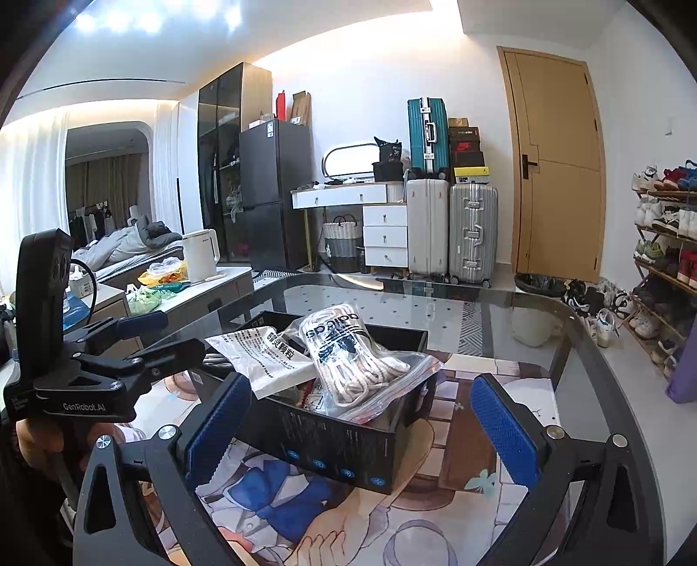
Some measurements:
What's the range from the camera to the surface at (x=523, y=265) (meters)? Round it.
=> 2.08 m
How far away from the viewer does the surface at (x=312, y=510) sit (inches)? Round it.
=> 6 in
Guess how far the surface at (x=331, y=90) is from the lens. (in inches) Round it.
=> 80 in
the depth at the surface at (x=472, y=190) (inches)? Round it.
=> 63 in
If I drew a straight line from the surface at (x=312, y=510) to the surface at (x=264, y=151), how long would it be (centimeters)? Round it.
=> 256 cm
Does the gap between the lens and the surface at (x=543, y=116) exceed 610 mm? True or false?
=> true
